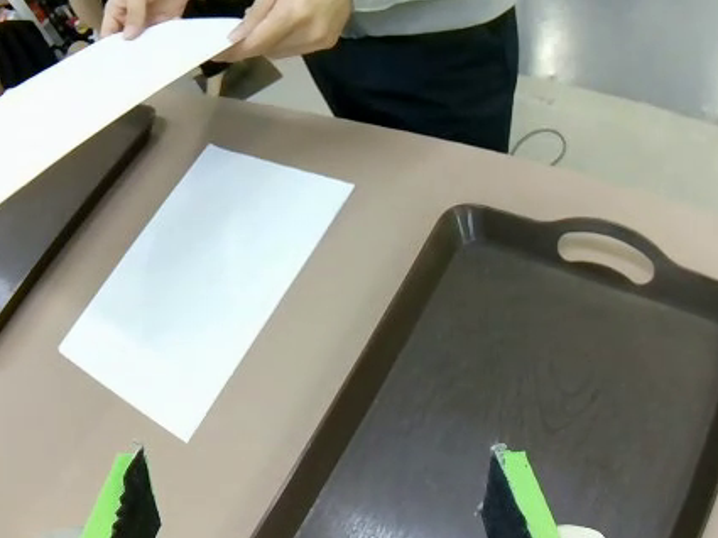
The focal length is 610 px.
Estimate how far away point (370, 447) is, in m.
0.457
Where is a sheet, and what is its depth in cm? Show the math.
Location: (200, 283)
Opposite edges: (122, 397), (276, 165)
Size in the image = √((276 - 122)² + (397 - 165)²) = 278 px
Physical size ≈ 29.4 cm
Distance from the camera = focal length × physical size / size in the image = 610 × 29.4 / 278 = 64.5 cm
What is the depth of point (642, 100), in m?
1.633
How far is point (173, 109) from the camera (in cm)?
78.2
